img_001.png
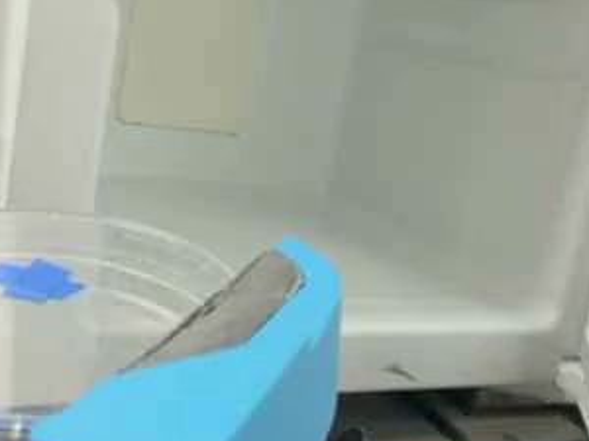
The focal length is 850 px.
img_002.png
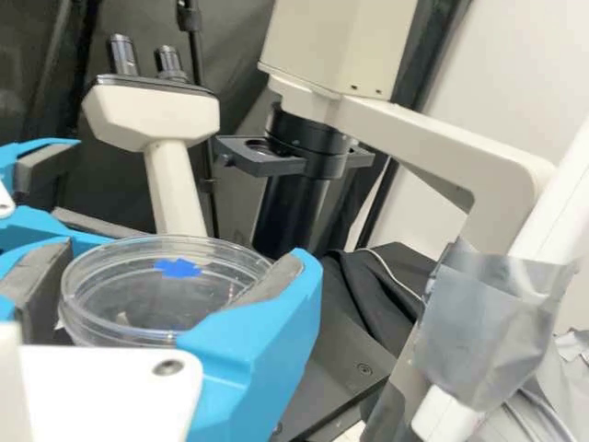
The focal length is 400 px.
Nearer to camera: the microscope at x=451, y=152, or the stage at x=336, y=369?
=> the microscope
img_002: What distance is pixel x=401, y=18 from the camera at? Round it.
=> 24 cm
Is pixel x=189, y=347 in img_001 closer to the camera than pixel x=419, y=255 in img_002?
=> yep
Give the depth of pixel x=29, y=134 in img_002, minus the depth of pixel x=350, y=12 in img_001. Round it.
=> -17 cm
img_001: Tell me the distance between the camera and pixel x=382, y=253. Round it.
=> 55 cm
